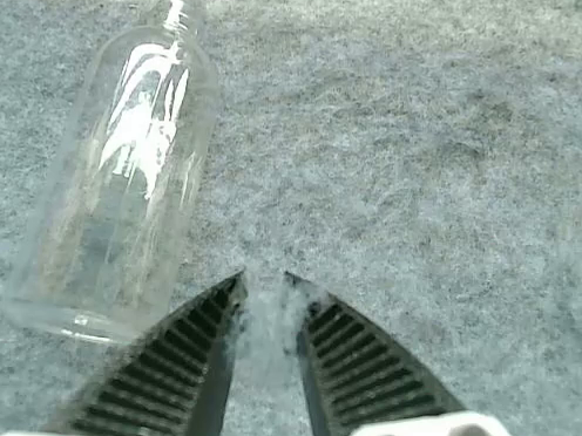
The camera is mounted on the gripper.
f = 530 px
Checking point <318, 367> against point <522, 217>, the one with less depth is point <318, 367>.
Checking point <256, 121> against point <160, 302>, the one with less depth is point <160, 302>.
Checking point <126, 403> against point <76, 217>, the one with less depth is point <126, 403>.
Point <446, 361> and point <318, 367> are 8.0 cm apart.
